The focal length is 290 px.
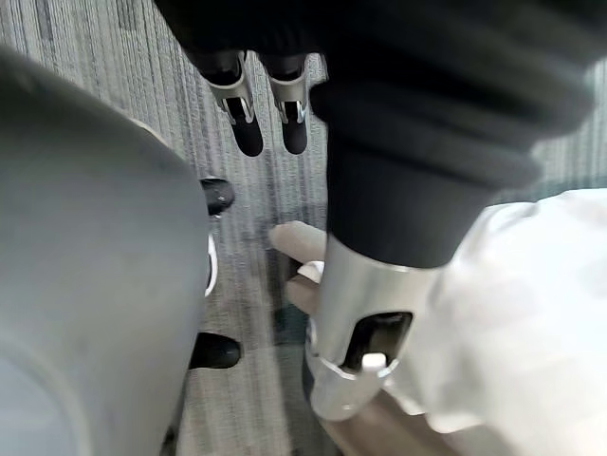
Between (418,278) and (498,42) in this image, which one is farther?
(418,278)

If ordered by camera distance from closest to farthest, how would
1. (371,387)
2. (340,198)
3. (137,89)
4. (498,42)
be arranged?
(498,42), (340,198), (371,387), (137,89)

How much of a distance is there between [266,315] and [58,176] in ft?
1.901

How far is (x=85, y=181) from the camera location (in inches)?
4.59

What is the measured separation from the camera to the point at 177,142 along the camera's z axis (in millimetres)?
566

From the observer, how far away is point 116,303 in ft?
0.376

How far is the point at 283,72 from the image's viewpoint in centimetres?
13.1

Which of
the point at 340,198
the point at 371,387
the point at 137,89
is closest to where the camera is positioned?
the point at 340,198

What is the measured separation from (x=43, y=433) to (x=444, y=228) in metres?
0.139

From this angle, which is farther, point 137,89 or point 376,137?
point 137,89

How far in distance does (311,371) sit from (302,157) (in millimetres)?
578

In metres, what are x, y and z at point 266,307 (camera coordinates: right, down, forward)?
(-0.103, 0.160, 0.650)

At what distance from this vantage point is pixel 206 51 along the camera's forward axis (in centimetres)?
9.5

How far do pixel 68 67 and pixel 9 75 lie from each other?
1.843ft

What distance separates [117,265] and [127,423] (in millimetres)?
63

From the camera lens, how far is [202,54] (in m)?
0.106

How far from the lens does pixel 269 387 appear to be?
2.214 feet

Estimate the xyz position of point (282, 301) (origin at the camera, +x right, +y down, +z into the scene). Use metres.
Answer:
(-0.068, 0.149, 0.659)

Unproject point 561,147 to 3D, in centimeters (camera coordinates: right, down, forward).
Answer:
(63.4, -22.6, 72.8)

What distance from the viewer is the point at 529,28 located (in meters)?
0.043

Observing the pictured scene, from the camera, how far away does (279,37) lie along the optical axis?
0.070 metres

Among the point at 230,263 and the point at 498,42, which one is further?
the point at 230,263

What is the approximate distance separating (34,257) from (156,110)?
555mm
